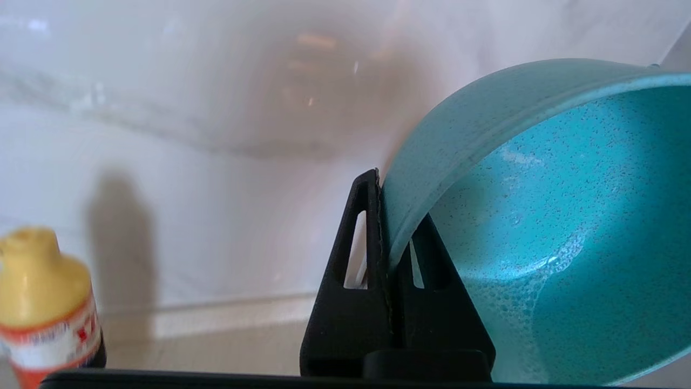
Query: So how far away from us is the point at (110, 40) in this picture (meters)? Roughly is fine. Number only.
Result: 0.30
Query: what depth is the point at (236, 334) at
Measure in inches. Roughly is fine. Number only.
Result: 19
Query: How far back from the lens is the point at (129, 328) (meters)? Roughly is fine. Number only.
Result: 0.44
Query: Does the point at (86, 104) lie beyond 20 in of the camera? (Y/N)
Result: N.
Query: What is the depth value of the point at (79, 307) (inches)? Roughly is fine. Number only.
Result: 10
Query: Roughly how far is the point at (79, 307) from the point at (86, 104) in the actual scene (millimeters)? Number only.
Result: 175
